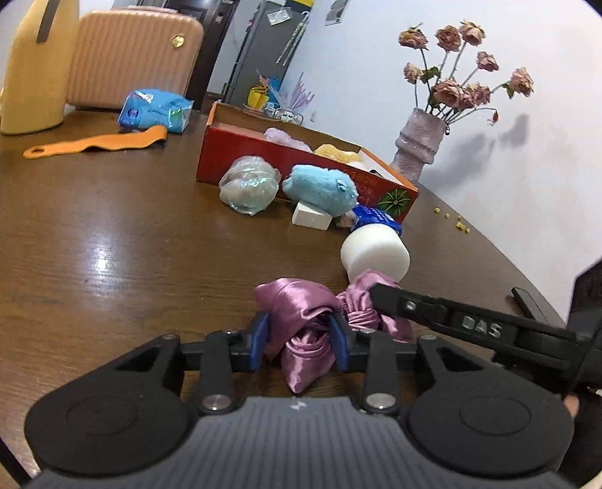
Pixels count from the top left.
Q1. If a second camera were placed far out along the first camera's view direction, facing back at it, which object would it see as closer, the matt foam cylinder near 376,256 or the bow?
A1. the matt foam cylinder

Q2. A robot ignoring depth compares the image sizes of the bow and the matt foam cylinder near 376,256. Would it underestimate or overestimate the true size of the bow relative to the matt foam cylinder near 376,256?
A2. overestimate

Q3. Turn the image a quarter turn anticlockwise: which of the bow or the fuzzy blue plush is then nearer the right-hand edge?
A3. the bow

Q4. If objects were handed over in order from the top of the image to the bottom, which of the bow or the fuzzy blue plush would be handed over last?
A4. the bow

